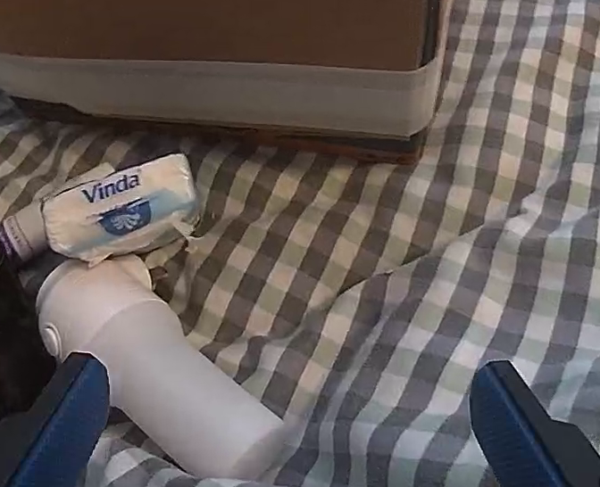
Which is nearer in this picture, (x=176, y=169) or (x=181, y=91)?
(x=176, y=169)

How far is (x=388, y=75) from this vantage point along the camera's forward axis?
0.19m

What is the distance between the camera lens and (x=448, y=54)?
0.26 metres

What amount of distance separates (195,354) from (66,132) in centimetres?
14.4

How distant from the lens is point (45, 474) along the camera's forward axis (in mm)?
79

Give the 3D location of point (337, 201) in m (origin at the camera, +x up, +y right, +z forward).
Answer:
(0.018, 0.016, 0.236)

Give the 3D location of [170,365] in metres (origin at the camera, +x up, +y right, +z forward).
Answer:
(-0.039, -0.041, 0.169)

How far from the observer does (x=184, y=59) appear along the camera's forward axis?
0.647ft

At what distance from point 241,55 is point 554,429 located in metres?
0.16

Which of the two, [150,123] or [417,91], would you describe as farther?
[150,123]

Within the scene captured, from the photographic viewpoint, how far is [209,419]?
0.528 ft

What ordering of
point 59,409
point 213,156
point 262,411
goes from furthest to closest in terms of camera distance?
1. point 213,156
2. point 262,411
3. point 59,409

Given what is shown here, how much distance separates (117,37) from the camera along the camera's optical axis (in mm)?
191

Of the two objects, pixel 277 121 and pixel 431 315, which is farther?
pixel 277 121

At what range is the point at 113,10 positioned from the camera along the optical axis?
177mm

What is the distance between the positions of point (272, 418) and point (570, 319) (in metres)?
0.10

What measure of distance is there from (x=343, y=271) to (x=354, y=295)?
0.01m

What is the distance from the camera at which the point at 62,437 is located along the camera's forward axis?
0.09 metres

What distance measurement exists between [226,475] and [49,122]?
0.638 ft

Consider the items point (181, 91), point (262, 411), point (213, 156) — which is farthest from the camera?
point (213, 156)

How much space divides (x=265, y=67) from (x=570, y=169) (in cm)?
13.4

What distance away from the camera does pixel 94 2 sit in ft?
0.57

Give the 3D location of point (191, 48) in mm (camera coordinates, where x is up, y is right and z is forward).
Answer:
(71, -40, 191)
